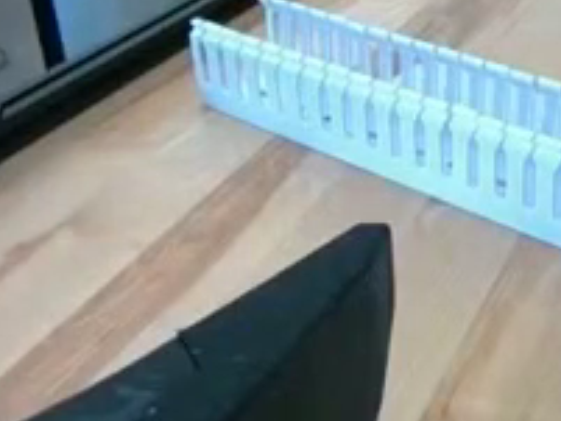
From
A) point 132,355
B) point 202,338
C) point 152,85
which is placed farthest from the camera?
point 152,85

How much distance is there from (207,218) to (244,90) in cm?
8.0

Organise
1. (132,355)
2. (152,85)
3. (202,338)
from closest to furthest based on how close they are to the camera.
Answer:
(202,338) < (132,355) < (152,85)

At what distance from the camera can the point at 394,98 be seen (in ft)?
1.250

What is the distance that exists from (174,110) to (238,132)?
0.136ft

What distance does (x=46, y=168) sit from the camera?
442 mm

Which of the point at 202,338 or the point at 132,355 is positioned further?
the point at 132,355

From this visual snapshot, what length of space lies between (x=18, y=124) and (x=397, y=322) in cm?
21.6

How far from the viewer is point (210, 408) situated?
2.66 inches

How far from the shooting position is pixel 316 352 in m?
0.081

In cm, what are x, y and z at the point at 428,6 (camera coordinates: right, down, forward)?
(9.0, -12.6, 55.3)

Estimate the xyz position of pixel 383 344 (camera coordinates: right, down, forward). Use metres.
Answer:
(0.012, 0.015, 0.103)

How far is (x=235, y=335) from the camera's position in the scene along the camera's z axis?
0.079 metres

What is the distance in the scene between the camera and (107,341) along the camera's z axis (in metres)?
0.346

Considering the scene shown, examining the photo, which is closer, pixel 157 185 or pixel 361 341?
pixel 361 341

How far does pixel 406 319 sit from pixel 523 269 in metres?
0.051

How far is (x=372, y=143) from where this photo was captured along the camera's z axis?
40.0 cm

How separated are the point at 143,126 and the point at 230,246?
109 millimetres

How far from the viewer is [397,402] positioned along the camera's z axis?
0.307 meters

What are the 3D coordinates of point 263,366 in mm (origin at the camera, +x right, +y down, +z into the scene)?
(-1, 12, 73)

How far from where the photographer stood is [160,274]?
0.372 m

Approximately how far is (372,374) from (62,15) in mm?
1667
